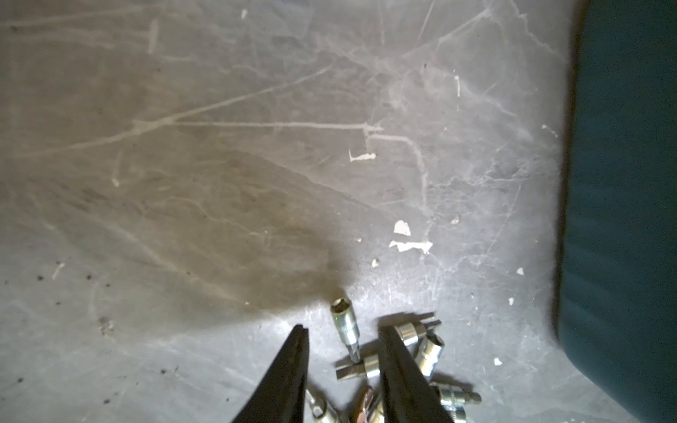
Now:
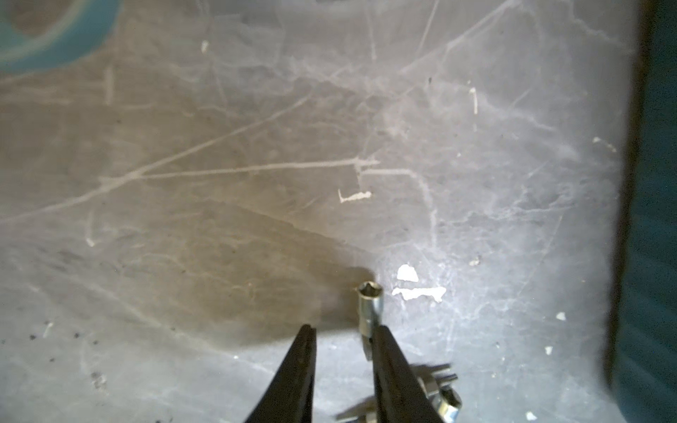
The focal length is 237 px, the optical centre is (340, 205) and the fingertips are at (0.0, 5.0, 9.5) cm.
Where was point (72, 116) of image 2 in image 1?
[113, 59]
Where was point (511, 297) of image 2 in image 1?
[483, 253]
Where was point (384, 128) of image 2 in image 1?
[389, 101]
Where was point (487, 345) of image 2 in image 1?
[464, 295]
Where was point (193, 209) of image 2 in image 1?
[219, 157]
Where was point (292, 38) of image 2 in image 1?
[319, 17]
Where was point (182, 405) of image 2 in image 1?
[190, 353]
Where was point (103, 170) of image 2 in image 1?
[137, 113]
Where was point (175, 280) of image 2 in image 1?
[195, 224]
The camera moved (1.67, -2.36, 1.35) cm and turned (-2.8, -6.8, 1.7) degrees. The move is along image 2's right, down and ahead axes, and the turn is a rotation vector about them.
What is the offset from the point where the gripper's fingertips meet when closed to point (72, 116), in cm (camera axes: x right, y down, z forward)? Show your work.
Same point in image 1: (113, 59)
Lens distortion: small
Without the rotation = (113, 59) rotated by (2.8, 6.8, -1.7) degrees = (152, 64)
Parallax in x = 152 − 72 = 80 px
Pixels from centre = 152 − 340 = -188 px
Depth = (focal length × move right − pixels from centre × move ahead) / parallax = (237 × 1.67 − (-188) × 1.35) / 80 = (395.79 − (-253.8)) / 80 = 649.59 / 80 = 8.1 cm
Right of the camera = (x − centre x) × depth / focal length = (72 − 340) × 8.1 / 237 = -9.2 cm
Down from the camera = (y − centre y) × depth / focal length = (116 − 205) × 8.1 / 237 = -3.0 cm
Offset = (right, down, depth) − fingertips = (-9.2, -3.0, 8.1) − (0.0, 5.0, 9.5) = (-9.2, -8.0, -1.4) cm
If I closed now, would that point be between the fingertips? no
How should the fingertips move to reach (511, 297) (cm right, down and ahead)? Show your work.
Same point in image 1: (483, 253)
Lens distortion: small
Without the rotation = (483, 253) rotated by (2.8, 6.8, -1.7) degrees = (524, 240)
Parallax in y = 240 − 297 = -57 px
Pixels from centre = 240 − 205 = 35 px
Depth = (focal length × move down − pixels from centre × move ahead) / parallax = (237 × (-2.36) − 35 × 1.35) / (-57) = (-559.32 − 47.25) / (-57) = -606.57 / (-57) = 10.6 cm
Right of the camera ≈ 7.7 cm
Down from the camera ≈ 3.9 cm
Offset = (right, down, depth) − fingertips = (7.7, 3.9, 10.6) − (0.0, 5.0, 9.5) = (7.7, -1.1, 1.1) cm
If I closed now, would that point be between the fingertips? no
